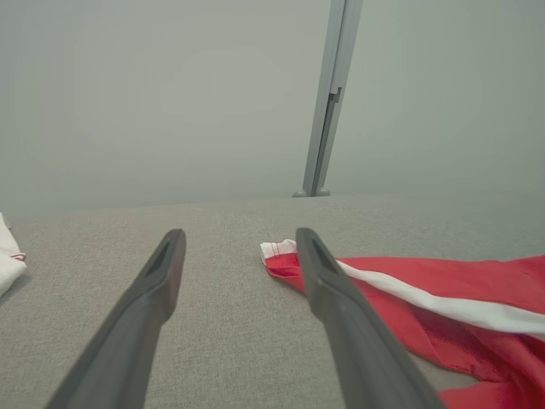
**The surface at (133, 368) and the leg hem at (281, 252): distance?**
239 mm

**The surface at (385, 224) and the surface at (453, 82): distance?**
565 mm

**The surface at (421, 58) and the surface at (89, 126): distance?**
776 mm

